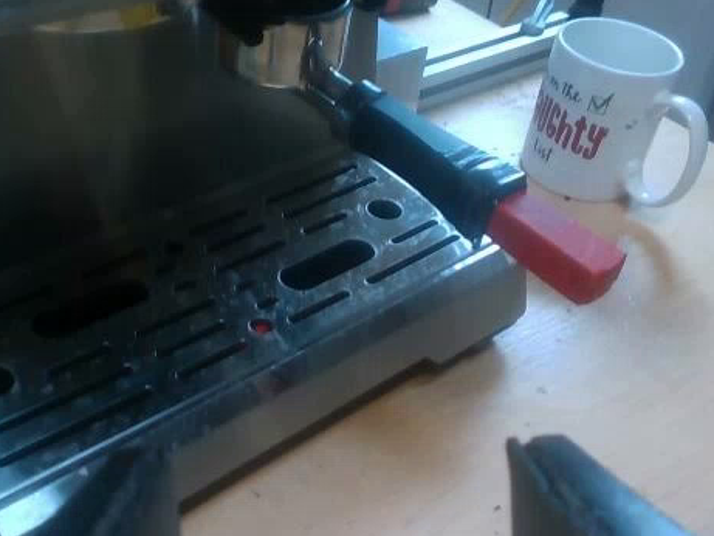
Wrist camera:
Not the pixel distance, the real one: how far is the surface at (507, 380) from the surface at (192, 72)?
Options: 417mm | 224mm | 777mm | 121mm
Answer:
224mm
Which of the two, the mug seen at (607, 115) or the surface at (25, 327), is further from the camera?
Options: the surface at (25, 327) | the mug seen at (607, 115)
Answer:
the mug seen at (607, 115)
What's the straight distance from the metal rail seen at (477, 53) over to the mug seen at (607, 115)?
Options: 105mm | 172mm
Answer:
172mm
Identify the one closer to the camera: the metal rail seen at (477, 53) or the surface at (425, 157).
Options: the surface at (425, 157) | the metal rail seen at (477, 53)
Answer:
the surface at (425, 157)
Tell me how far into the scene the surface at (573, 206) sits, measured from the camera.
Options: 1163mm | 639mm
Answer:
639mm
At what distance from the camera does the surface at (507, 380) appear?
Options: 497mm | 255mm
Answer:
497mm
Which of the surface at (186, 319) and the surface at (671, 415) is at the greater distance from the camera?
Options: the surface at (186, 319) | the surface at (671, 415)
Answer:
the surface at (671, 415)
